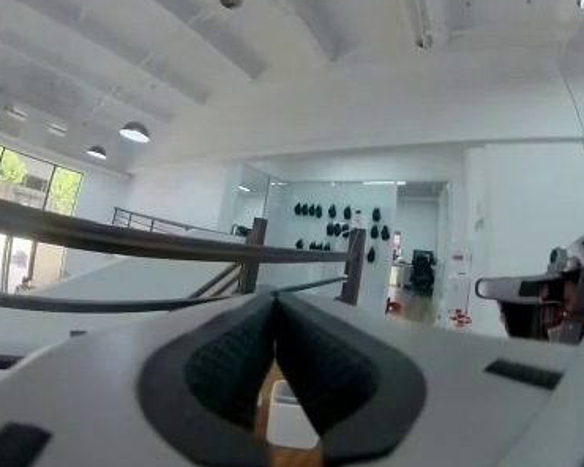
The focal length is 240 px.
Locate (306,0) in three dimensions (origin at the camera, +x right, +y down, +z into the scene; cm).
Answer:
(23.5, -261.6, 189.6)

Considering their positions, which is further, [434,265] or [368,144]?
[434,265]

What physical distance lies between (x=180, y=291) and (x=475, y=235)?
3.398m

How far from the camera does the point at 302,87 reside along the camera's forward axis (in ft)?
9.752

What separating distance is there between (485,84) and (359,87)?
4.736ft

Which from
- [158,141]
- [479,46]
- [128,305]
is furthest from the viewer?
[158,141]

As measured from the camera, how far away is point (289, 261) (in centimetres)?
134.4

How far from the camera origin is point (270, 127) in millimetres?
3210

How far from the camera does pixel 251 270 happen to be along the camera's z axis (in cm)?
108.1

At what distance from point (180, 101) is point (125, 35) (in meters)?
1.878

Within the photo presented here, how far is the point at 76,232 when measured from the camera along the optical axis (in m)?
0.469

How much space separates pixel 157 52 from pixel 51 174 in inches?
190.69

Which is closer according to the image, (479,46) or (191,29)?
(479,46)

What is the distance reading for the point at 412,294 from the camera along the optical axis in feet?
19.134

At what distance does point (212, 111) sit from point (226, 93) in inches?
17.79

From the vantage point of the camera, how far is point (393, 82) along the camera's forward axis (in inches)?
90.14

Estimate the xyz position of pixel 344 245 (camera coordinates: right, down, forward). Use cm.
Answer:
(99.5, 23.7, 452.6)

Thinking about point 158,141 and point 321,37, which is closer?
point 321,37

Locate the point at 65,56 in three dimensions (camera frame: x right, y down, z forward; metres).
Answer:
(-4.303, -3.097, 2.480)

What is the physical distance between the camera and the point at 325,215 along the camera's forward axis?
478.6 centimetres

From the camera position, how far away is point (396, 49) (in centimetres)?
225.6

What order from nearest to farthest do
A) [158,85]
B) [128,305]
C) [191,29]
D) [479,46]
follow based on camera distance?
[128,305] < [479,46] < [191,29] < [158,85]

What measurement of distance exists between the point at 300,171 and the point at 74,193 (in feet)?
20.564
